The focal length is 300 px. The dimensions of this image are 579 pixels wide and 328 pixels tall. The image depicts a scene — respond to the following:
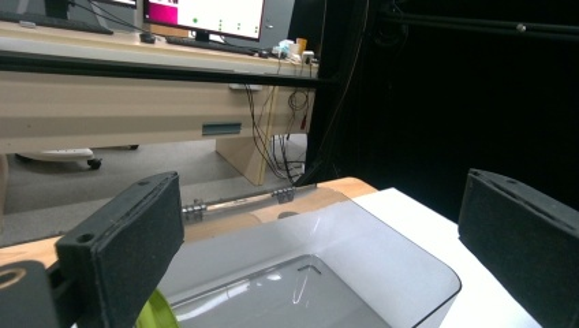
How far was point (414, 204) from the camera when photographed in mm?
566

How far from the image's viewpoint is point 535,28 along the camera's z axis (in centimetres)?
90.7

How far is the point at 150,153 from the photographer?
1.99 m

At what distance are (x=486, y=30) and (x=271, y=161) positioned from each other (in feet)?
4.02

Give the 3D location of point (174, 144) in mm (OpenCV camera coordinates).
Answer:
(-868, -147, 2208)

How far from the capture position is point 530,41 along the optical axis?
97.0 centimetres

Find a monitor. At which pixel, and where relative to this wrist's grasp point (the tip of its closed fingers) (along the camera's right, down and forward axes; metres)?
(205, 14), offset (-0.456, -0.792, 1.433)

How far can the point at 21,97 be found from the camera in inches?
39.87

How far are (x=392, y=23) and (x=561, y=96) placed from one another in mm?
697

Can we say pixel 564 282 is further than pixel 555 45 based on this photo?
No

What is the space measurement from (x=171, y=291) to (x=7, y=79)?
1.14 metres

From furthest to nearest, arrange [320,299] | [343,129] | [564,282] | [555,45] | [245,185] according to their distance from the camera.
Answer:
[245,185] > [343,129] > [555,45] > [320,299] > [564,282]

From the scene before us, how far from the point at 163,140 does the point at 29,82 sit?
511 mm

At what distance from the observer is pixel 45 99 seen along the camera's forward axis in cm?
105.6

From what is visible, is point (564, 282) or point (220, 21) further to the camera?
point (220, 21)

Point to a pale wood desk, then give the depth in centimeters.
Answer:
(103, 103), 116.8 centimeters

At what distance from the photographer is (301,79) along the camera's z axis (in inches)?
50.58

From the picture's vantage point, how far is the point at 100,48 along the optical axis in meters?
1.05

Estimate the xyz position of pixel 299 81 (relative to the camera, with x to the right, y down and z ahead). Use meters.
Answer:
(0.040, -0.357, 1.281)
